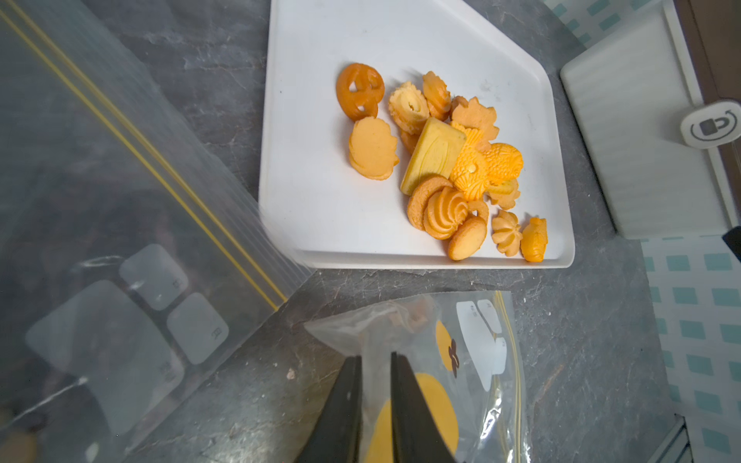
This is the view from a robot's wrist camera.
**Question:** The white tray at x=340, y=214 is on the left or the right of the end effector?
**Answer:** Left, no doubt.

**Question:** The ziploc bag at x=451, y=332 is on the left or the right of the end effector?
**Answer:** Right, no doubt.

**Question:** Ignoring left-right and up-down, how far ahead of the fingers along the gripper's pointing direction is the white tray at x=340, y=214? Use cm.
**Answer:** 9.5 centimetres more.

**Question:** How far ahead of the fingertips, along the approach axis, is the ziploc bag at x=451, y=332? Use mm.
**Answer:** Approximately 87 millimetres.

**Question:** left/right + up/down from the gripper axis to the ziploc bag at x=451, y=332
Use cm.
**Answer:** Move 6.3 centimetres to the right and 7.8 centimetres down.

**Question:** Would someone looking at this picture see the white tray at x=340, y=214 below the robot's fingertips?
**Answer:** No.

